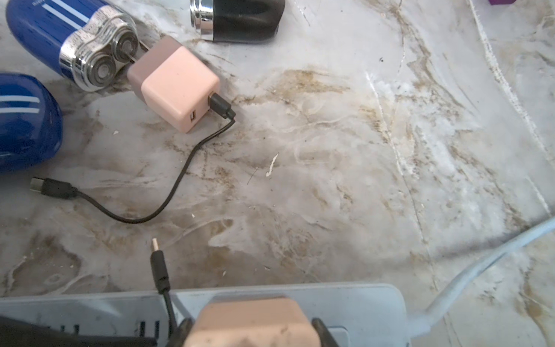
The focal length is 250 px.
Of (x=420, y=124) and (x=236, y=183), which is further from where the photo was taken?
(x=420, y=124)

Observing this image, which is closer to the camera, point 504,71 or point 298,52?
point 298,52

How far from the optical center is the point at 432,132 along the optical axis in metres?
0.23

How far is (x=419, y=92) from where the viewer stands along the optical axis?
0.24 m

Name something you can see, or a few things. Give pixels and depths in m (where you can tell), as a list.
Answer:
- pale blue power strip (366, 315): 0.116 m
- free plug (158, 264)
- black shaver (236, 3): 0.184 m

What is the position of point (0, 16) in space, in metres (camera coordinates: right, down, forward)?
(-0.201, -0.106, 0.168)

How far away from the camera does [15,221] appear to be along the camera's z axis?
0.13 meters

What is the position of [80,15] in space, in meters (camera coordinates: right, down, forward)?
(-0.121, -0.090, 0.148)

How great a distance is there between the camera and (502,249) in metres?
0.21

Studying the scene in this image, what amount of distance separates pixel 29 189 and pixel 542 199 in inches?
15.09

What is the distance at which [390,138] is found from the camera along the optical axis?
0.707 feet

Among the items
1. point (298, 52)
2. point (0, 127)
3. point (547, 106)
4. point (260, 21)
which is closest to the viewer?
point (0, 127)

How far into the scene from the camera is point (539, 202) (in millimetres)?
231

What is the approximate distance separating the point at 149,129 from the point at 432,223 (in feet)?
0.71

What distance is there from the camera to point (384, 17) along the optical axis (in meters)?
0.26

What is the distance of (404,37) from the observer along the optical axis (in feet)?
0.83

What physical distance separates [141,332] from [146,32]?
0.20 m

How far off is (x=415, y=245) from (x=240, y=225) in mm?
128
